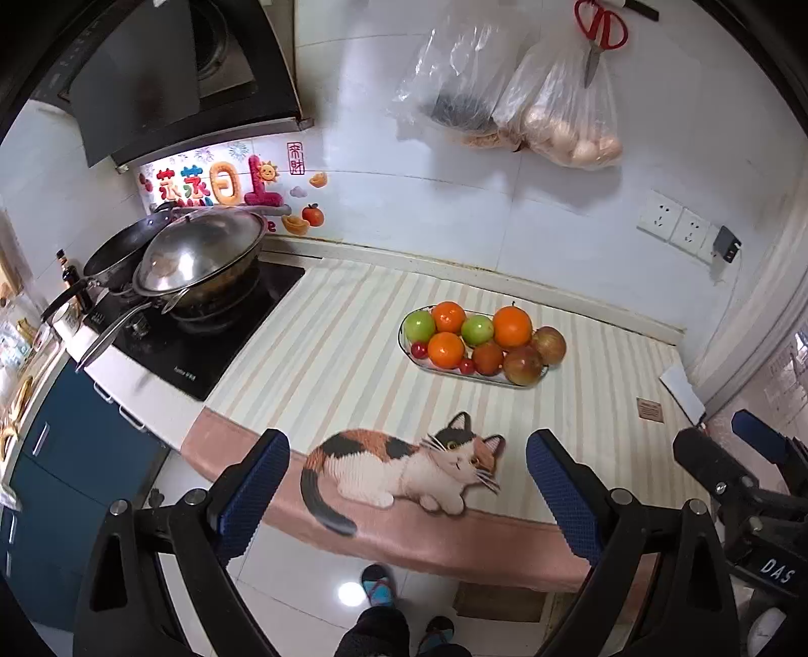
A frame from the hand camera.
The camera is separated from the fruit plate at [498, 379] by 52 centimeters.
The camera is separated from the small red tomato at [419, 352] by 52 centimeters.
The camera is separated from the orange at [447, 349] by 50 centimeters.
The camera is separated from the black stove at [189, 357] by 53 centimeters.
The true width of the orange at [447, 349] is 6 centimeters.
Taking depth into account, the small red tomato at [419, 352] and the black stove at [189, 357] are 47 centimeters apart.
